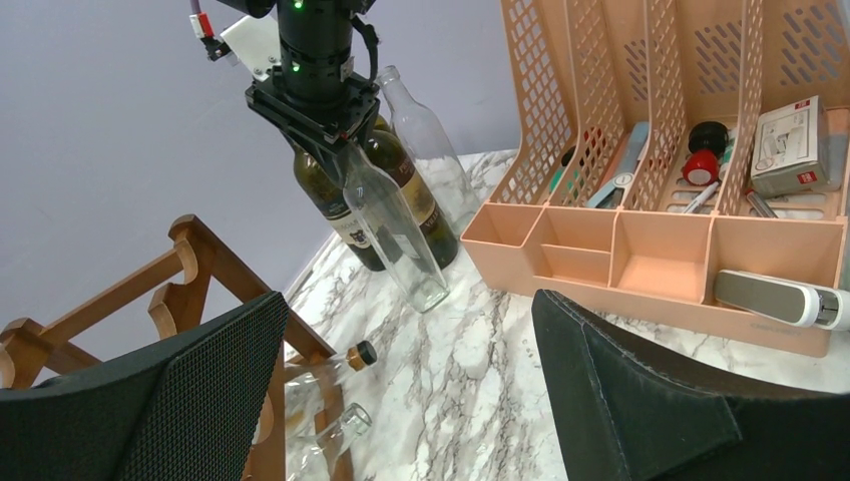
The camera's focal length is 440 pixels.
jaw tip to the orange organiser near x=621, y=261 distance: 350mm
